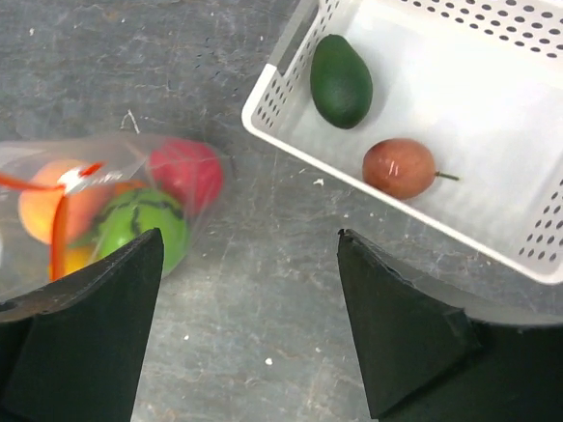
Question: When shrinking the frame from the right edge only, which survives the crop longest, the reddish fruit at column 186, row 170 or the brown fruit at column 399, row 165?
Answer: the reddish fruit

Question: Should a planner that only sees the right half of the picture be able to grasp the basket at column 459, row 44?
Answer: yes

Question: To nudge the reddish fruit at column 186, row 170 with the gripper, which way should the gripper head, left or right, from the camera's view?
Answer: left

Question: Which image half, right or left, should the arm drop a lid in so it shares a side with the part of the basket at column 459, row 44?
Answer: right

